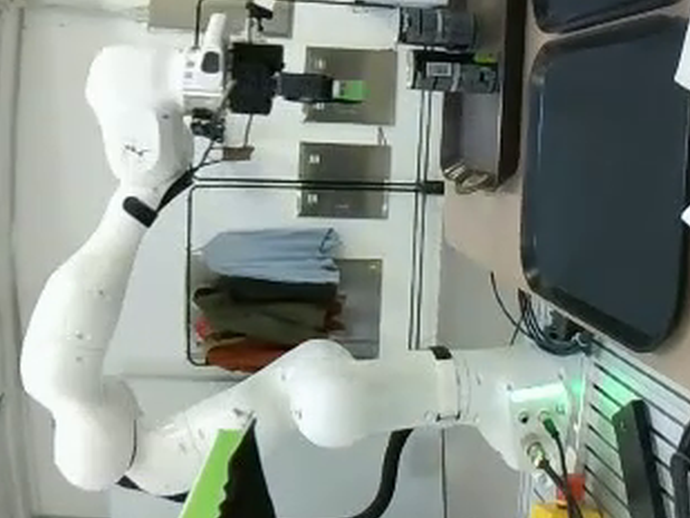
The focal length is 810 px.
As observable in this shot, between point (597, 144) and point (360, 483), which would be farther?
point (360, 483)

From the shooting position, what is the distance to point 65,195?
460.3 cm

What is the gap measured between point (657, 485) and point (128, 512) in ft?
13.654

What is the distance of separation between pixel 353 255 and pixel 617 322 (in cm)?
424.9

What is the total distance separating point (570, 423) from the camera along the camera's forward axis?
3.599 ft

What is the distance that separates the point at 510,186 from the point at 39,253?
419.9 cm

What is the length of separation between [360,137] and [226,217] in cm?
93.6

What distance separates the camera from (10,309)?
4.441 m

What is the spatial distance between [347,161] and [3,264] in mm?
2120

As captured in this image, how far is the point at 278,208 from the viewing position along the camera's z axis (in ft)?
15.832

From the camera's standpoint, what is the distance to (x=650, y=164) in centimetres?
60.4

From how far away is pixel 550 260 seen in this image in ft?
2.697

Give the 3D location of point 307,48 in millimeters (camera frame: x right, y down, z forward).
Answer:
(-244, -1252, 4717)

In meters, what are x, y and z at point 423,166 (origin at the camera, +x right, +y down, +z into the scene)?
(0.470, -0.563, 4.877)

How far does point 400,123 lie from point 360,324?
1.251 m

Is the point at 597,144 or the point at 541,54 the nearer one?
the point at 597,144

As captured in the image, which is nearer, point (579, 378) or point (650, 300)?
point (650, 300)

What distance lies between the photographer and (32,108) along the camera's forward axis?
14.846ft

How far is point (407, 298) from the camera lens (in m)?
4.970

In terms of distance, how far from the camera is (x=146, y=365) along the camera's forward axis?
481.3cm

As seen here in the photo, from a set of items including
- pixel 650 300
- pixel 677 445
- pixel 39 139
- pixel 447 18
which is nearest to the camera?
pixel 650 300

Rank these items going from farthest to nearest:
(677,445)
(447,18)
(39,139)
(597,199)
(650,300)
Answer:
(39,139) → (447,18) → (677,445) → (597,199) → (650,300)

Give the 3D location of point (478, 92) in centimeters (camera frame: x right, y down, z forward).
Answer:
(17.6, -22.2, 105.1)
